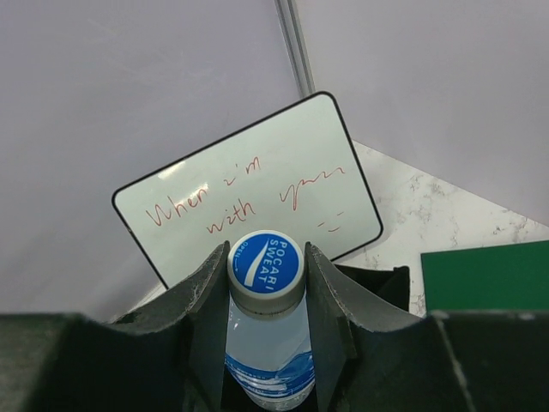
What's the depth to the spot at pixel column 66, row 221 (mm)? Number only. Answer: 611
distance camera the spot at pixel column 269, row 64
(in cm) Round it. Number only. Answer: 73
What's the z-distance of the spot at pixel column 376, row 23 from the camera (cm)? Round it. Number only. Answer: 56
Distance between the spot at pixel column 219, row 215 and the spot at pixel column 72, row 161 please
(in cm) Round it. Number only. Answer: 27
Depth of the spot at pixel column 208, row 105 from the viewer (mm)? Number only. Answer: 685
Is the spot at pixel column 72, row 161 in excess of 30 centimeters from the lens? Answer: Yes.
